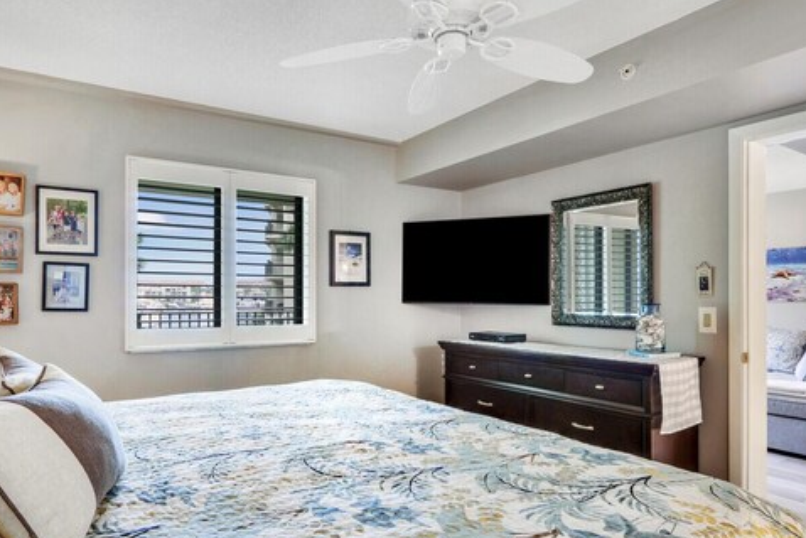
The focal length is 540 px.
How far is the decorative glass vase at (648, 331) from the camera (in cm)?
320.9
